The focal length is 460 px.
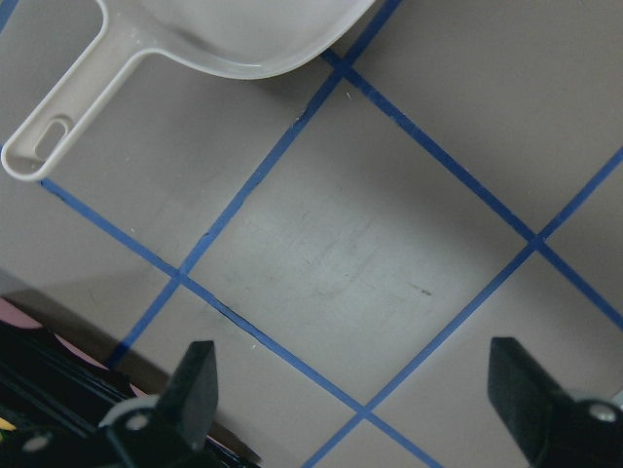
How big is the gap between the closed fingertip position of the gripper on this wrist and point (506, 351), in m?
0.051

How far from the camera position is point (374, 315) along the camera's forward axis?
44.4 centimetres

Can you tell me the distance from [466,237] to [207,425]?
0.339 metres

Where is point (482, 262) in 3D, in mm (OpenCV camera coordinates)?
(154, 28, 430)

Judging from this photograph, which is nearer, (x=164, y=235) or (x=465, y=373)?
(x=164, y=235)

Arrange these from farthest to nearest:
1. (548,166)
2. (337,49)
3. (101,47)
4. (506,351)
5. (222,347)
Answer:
(222,347) > (548,166) > (337,49) > (101,47) > (506,351)

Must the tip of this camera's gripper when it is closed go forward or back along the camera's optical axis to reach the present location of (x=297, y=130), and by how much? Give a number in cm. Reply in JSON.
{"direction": "forward", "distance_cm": 23.4}

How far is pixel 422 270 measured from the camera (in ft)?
1.416

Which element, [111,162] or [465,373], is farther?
[465,373]

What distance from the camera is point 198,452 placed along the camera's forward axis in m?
0.079

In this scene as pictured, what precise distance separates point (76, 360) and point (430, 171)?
369mm

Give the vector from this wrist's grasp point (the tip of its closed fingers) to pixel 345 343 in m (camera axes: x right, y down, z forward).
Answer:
(0.014, 0.071, 0.293)

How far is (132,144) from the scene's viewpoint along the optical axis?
1.289 feet

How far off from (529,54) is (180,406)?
39.0 centimetres

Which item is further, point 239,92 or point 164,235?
point 164,235

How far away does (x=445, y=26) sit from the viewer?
14.62 inches

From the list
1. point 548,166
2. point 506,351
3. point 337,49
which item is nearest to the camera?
point 506,351

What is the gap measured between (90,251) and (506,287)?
394 millimetres

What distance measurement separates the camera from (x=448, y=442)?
19.21 inches

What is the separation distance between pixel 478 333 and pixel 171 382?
394mm

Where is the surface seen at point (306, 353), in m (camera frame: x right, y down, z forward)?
(-0.013, 0.120, 0.455)

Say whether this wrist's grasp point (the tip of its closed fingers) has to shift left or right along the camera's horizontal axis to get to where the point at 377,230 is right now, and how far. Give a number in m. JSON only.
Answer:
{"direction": "right", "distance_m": 0.042}

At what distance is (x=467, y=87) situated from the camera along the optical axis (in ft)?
1.264

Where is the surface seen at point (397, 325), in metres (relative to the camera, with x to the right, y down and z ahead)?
(0.077, 0.090, 0.447)

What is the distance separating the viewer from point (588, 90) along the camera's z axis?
1.272 feet

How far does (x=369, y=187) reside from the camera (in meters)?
0.408

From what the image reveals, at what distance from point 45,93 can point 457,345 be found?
0.439 metres
